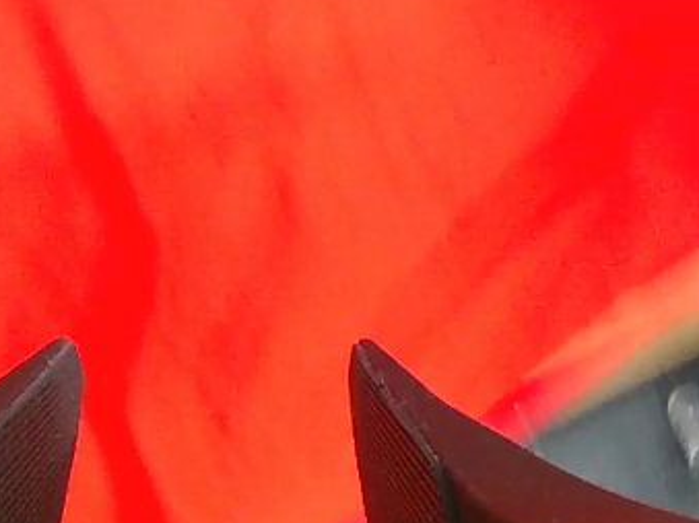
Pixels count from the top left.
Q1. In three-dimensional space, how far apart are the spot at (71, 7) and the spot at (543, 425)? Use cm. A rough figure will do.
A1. Approx. 30 centimeters

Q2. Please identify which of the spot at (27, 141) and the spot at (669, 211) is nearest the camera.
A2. The spot at (27, 141)

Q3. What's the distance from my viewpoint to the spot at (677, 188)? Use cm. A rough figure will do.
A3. Approx. 45 centimeters

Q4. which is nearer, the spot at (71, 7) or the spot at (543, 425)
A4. The spot at (71, 7)

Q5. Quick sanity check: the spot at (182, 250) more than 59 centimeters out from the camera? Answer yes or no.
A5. No

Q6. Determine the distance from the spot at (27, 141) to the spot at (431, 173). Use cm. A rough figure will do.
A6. Approx. 18 centimeters

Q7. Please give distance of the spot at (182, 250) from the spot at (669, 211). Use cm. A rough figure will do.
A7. Approx. 27 centimeters

